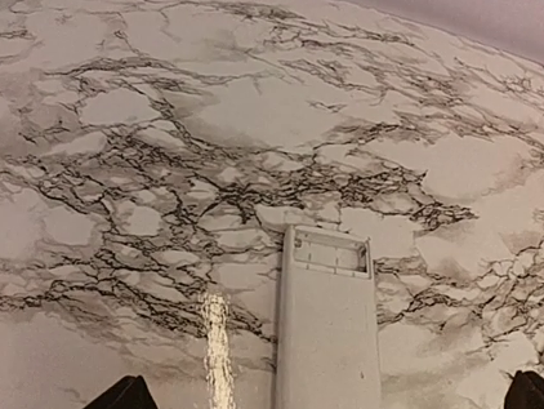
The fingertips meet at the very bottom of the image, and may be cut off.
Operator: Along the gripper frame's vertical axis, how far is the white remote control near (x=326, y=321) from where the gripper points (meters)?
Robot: down: 0.075 metres
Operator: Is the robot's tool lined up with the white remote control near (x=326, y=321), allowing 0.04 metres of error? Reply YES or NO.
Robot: NO
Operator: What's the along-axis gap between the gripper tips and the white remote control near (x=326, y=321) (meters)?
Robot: ~0.112 metres
